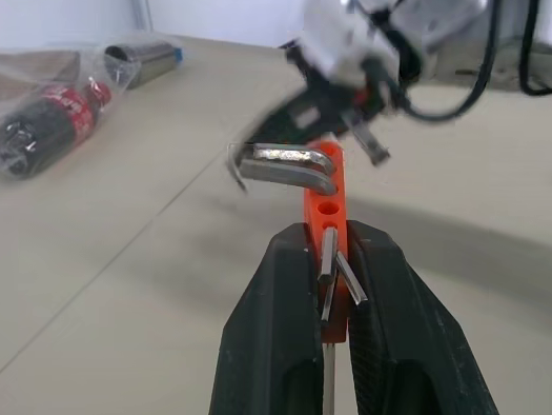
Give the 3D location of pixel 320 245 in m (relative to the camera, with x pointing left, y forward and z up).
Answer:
(-0.009, 0.083, -0.008)

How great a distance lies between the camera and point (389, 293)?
68 millimetres

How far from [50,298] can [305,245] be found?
283mm

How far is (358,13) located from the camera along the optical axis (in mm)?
222

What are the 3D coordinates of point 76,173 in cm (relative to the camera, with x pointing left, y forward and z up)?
(20.9, 43.5, 3.6)

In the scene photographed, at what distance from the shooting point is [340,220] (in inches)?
3.41

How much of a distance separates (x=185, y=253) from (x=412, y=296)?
0.284 meters

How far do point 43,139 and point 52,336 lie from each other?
22.5cm

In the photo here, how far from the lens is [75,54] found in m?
0.482

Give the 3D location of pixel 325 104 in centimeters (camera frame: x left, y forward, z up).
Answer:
(-2.7, 22.7, 5.7)

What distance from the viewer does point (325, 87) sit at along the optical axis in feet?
0.738

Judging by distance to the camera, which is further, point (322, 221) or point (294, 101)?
point (294, 101)

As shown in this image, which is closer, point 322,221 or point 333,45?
point 322,221

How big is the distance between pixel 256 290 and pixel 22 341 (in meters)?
0.271

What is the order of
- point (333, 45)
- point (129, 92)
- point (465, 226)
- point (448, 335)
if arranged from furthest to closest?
point (129, 92)
point (465, 226)
point (333, 45)
point (448, 335)

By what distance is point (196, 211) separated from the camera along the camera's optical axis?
1.235 feet

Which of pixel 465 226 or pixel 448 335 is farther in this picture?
pixel 465 226

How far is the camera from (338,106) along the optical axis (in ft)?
0.742

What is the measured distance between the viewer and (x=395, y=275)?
7.2 cm

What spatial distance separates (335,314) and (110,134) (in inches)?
19.08

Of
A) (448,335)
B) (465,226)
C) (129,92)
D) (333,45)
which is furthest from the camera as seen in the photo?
(129,92)

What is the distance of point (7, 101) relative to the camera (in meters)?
0.447

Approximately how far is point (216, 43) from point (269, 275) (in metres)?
0.792
